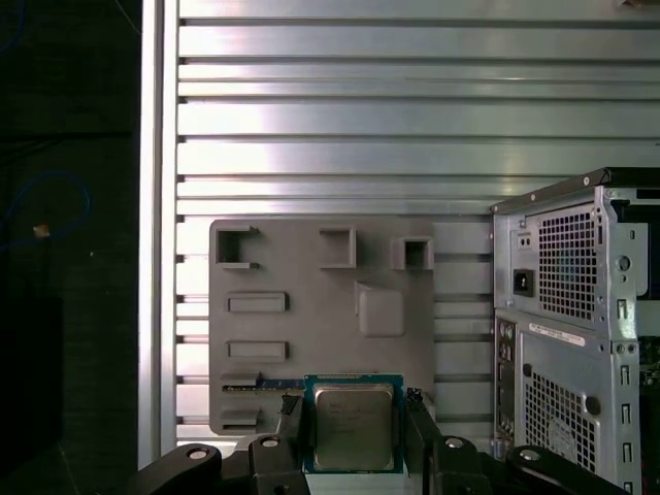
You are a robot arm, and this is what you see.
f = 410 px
- Which one's further back, the cpu near column 353, row 423 or pixel column 218, row 344?
- Pixel column 218, row 344
- Compute the depth of pixel column 230, row 387 in camera coordinates. Answer in millimetres.
- 372 millimetres
- Check which of pixel column 143, row 125 and pixel column 528, row 388 is farther from the camera.
- Pixel column 143, row 125
- How far off is pixel column 160, row 424 from whoever took this picture? Answer in millimetres.
- 401 millimetres
